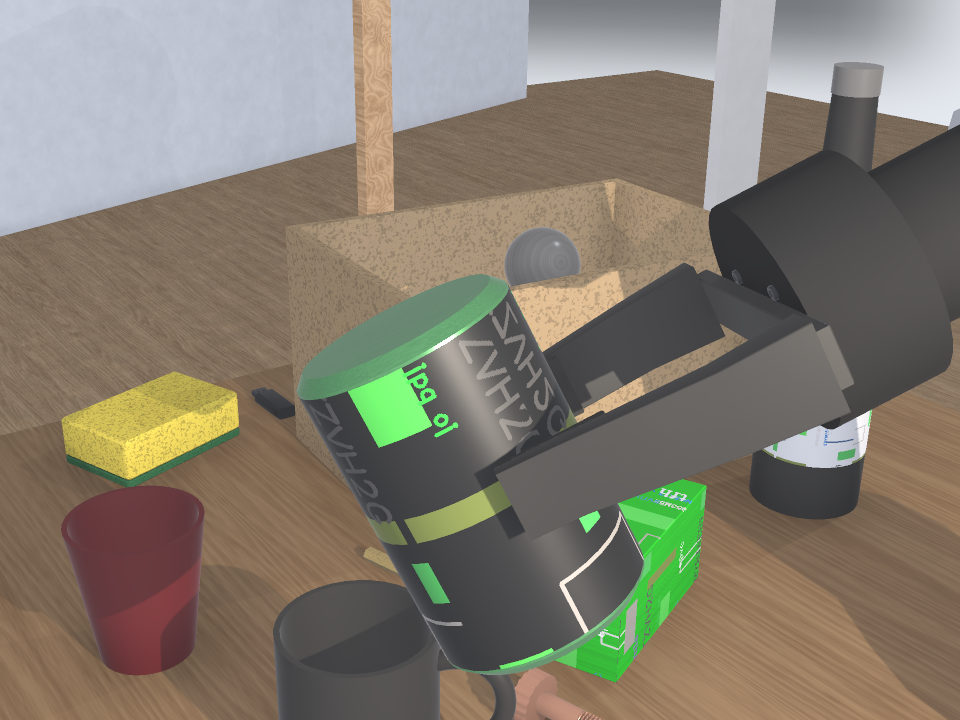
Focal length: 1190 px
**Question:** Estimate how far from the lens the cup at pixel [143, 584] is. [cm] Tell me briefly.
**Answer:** Looks like 62.4 centimeters.

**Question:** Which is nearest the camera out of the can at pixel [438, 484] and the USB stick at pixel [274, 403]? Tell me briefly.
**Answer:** That would be the can.

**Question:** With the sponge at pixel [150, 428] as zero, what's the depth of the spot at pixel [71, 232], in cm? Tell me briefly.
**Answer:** 291.9 centimeters, approximately.

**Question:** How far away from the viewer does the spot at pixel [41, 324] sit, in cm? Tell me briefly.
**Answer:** 302.5 centimeters from the camera.

